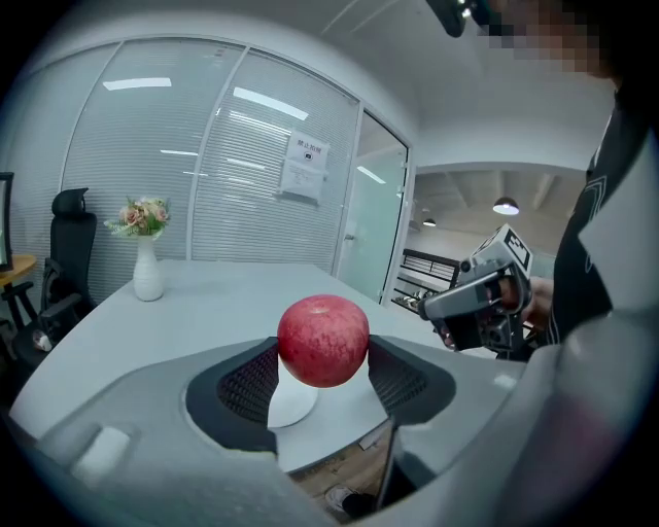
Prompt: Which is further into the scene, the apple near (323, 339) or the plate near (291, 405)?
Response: The plate

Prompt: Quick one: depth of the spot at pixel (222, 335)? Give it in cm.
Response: 31.2 centimeters

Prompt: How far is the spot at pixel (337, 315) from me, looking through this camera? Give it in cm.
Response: 10.7 centimeters

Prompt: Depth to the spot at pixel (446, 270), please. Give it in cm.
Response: 191.4 centimeters

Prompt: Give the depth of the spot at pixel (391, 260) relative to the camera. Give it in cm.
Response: 195.1 centimeters

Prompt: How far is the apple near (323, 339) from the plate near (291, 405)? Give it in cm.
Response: 20.3 centimeters

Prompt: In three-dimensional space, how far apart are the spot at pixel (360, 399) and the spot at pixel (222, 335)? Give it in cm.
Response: 33.2 centimeters

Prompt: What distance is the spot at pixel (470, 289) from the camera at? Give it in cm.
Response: 12.4 centimeters

